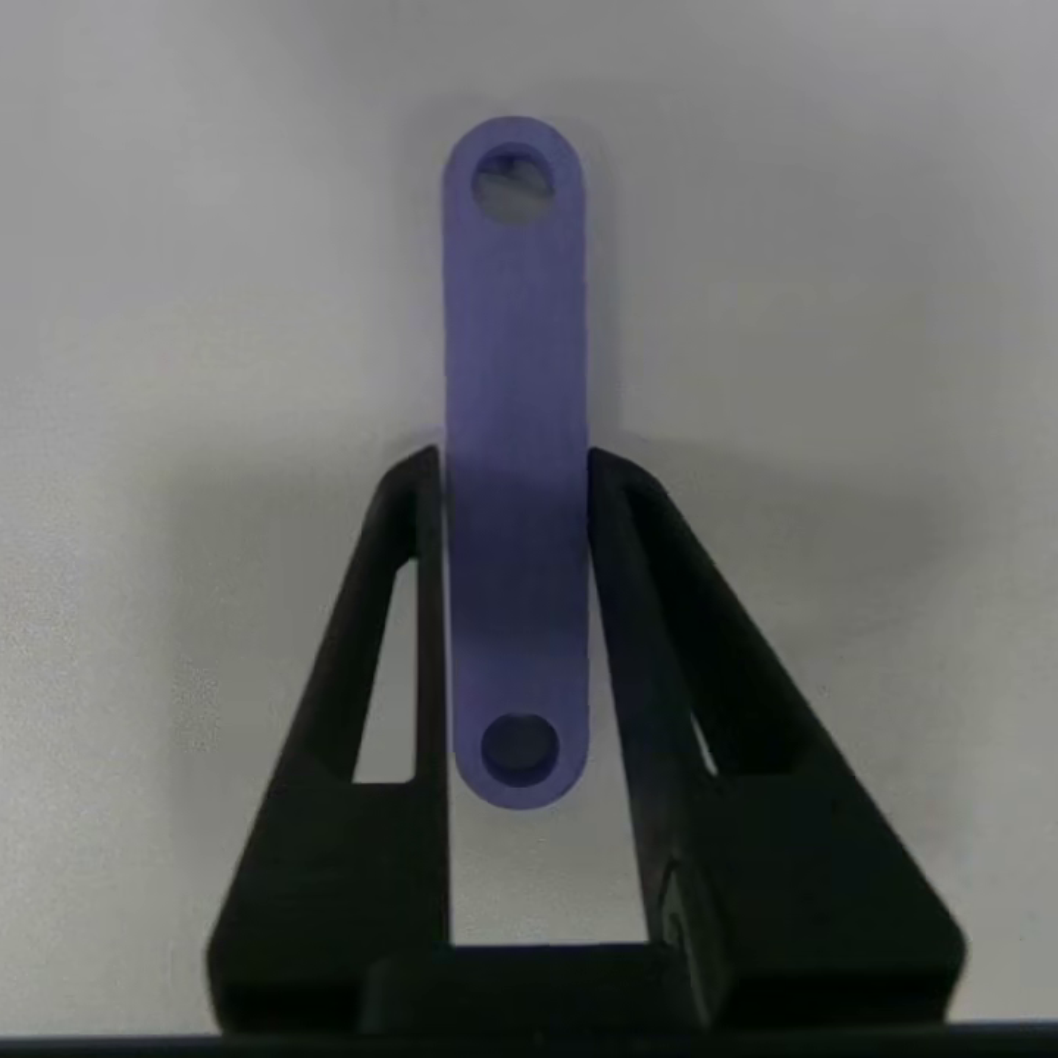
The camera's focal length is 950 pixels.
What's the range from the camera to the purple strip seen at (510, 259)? 114 millimetres.
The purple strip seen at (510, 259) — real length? 84 millimetres.
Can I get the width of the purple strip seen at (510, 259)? 17 millimetres.
